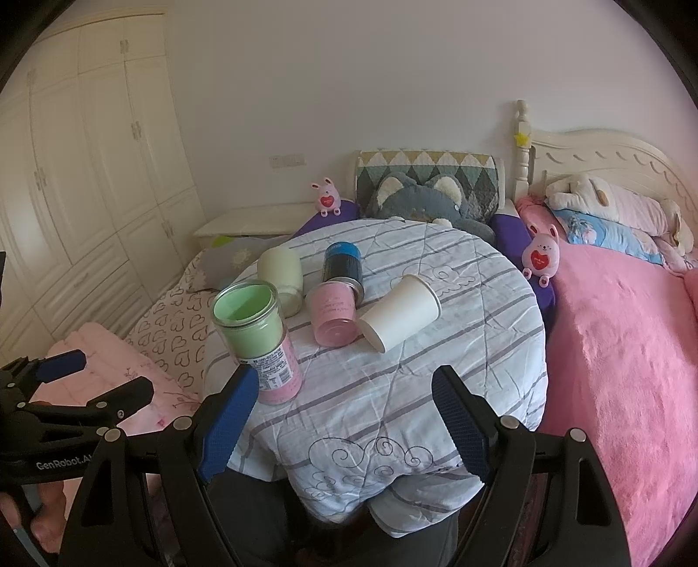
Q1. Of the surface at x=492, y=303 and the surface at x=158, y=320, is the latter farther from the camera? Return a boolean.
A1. True

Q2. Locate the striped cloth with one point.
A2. x=458, y=349

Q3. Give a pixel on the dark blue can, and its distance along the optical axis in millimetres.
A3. x=343, y=263, 403mm

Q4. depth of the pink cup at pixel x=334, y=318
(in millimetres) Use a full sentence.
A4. The estimated depth of the pink cup at pixel x=334, y=318 from the camera is 322mm.

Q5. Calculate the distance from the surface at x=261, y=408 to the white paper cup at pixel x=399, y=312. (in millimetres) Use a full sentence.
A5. The actual distance between the surface at x=261, y=408 and the white paper cup at pixel x=399, y=312 is close to 199mm.

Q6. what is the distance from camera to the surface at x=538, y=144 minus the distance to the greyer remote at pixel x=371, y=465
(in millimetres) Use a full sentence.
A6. I don't see a greyer remote.

